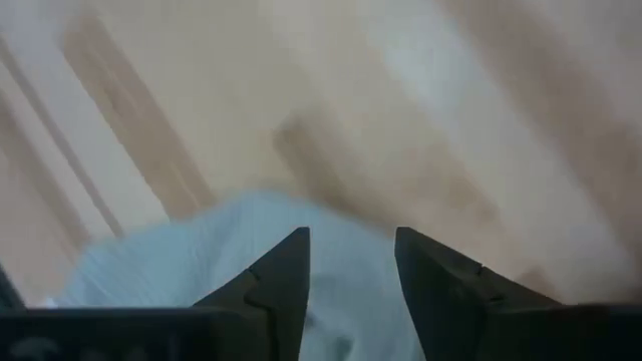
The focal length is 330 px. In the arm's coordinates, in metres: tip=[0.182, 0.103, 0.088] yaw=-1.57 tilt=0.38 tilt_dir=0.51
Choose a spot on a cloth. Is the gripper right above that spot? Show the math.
Cloth: pixel (156, 270)
Where the gripper would land: (368, 206)
Error right in the image ≈ -0.141 m
Error up in the image ≈ -0.046 m
Image right, in the arm's axes = (cos(yaw), sin(yaw)) = (cos(-1.57), sin(-1.57)) = (0.001, -1.000)
Image up, in the arm's axes = (-sin(yaw), cos(yaw)) = (1.000, 0.001)
Move = error right × image right + error up × image up = -0.141 × (0.001, -1.000) + (-0.046) × (1.000, 0.001) = (-0.046, 0.141) m
Target = tip + move = (0.182, 0.103) + (-0.046, 0.141) = (0.136, 0.244) m
Distance to move = √((-0.046)² + 0.141²) = 0.148 m
Lined up (within 0.02 m)? 0.148 ≥ 0.02, so no
